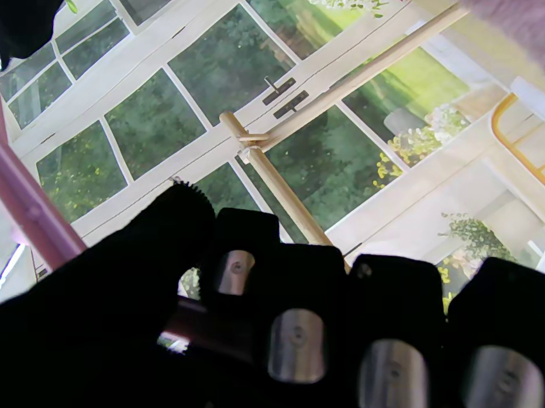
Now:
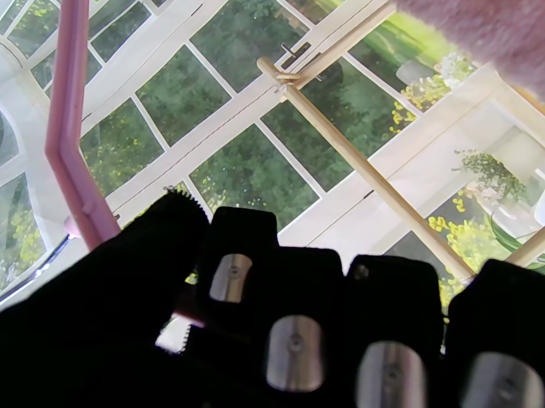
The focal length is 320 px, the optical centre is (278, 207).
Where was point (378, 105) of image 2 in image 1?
[363, 155]
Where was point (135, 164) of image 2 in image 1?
[94, 197]
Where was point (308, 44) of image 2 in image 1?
[293, 80]
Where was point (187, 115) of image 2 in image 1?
[156, 146]
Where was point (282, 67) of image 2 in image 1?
[262, 105]
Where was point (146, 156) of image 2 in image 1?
[107, 188]
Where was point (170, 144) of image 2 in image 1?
[134, 177]
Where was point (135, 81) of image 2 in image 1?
[106, 102]
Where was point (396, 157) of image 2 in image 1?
[379, 215]
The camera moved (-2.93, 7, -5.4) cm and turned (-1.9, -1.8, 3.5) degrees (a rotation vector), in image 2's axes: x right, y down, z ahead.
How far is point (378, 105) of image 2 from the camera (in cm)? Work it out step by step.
In image 1: (363, 155)
Lens distortion: small
With the camera's turn undone = (363, 155) rotated by (1.9, 1.8, -3.5) degrees = (371, 138)
Parallax in y = 138 - 105 = 33 px
Pixels from centre = 138 - 207 = -69 px
Depth = (focal length * move down - pixels from centre * move ahead) / parallax = (320 * 7 - (-69) * (-5.4)) / 33 = (2240 - 372.6) / 33 = 1867.4 / 33 = 56.6 cm
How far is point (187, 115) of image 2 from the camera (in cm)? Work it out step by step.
In image 1: (156, 146)
Lens distortion: small
With the camera's turn undone = (156, 146) rotated by (1.9, 1.8, -3.5) degrees = (163, 143)
Parallax in y = 143 - 115 = 28 px
Pixels from centre = 143 - 207 = -64 px
Depth = (focal length * move down - pixels from centre * move ahead) / parallax = (320 * 7 - (-64) * (-5.4)) / 28 = (2240 - 345.6) / 28 = 1894.4 / 28 = 67.7 cm
